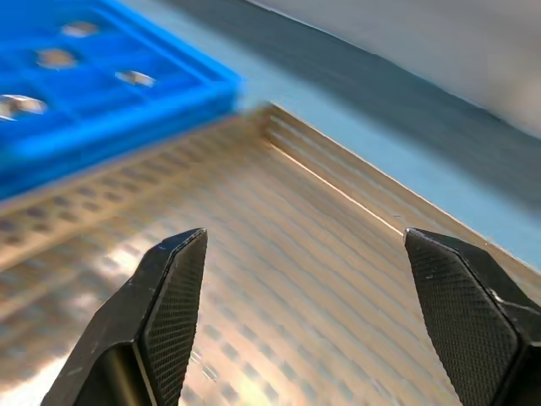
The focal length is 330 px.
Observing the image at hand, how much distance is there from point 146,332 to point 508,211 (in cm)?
37.5

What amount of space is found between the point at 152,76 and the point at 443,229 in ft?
0.967

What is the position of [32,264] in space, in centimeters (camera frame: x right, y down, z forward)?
(-13.4, 3.6, 19.0)

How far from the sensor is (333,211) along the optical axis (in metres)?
0.282

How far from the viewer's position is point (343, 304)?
0.729ft

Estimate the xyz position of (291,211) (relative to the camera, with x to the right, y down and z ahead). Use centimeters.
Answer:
(2.1, 0.8, 27.1)

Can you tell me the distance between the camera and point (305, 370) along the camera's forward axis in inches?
7.33

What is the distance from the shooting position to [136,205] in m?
0.236

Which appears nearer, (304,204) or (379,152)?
(304,204)

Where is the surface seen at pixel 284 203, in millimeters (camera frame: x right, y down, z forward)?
(16, 1, 276)

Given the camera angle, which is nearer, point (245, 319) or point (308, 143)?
point (245, 319)

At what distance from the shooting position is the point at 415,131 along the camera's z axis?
401 mm

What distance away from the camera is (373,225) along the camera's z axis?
280 millimetres

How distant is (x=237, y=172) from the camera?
0.286m

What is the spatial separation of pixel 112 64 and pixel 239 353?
27.3 centimetres

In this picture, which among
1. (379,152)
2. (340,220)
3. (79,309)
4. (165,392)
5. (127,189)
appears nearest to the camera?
(165,392)

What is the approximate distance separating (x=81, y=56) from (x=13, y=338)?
0.257m

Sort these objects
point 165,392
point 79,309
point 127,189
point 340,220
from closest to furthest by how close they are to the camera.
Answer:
point 165,392 → point 79,309 → point 127,189 → point 340,220

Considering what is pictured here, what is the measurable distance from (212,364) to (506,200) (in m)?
0.333

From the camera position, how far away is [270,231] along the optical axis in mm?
253

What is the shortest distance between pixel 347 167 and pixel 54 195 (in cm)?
22.2

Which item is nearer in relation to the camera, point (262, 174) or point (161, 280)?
point (161, 280)

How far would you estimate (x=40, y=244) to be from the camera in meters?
0.198
